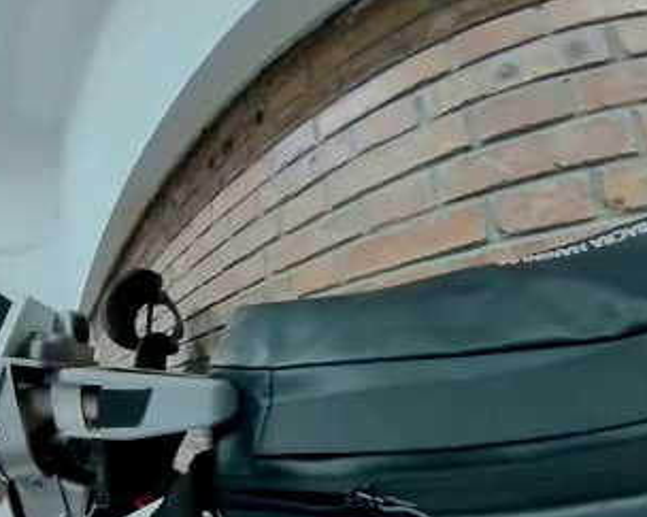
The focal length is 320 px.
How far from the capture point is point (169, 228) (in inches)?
40.27

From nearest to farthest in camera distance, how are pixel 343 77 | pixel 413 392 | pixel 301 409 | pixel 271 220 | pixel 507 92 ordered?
1. pixel 413 392
2. pixel 301 409
3. pixel 507 92
4. pixel 343 77
5. pixel 271 220

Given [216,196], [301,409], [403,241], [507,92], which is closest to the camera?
[301,409]

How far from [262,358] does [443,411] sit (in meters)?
0.12

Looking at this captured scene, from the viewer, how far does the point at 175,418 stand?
163 mm

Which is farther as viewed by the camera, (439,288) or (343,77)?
(343,77)

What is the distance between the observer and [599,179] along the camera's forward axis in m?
0.26

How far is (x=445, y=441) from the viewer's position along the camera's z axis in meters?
0.11

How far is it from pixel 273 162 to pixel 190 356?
2.031ft

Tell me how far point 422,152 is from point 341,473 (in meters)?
0.40

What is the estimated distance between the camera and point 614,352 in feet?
0.27

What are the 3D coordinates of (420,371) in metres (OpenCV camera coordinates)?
(0.042, 0.050, 0.134)

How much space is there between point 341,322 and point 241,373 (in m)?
0.07

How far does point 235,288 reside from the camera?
2.445 feet

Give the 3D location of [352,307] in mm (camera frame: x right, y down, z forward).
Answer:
(16, 28, 192)

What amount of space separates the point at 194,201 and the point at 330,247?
0.51 m

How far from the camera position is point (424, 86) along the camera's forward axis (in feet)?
1.39

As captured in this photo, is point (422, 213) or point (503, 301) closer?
point (503, 301)

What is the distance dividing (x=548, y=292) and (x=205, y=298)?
838 mm

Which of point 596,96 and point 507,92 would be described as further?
point 507,92

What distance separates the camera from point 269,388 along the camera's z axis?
0.18m

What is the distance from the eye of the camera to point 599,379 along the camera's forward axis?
0.08 m

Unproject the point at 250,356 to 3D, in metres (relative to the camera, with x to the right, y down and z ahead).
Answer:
(-0.048, 0.058, 0.205)
